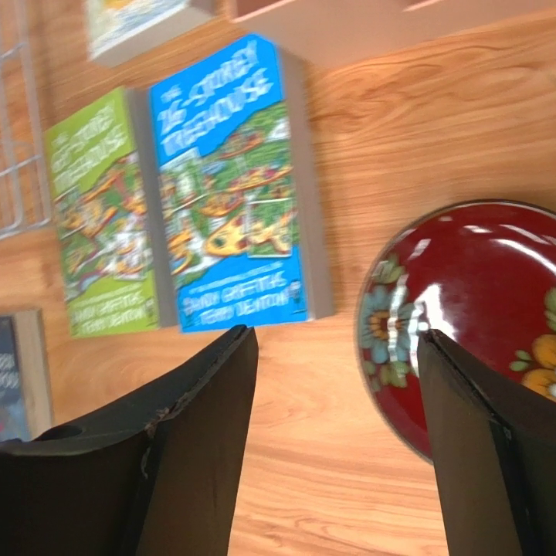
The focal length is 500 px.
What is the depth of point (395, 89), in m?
0.311
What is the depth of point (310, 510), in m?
0.363
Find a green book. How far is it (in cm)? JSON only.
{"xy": [106, 201], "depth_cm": 42.1}
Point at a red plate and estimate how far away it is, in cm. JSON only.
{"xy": [494, 272], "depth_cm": 27.6}
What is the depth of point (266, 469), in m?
0.382
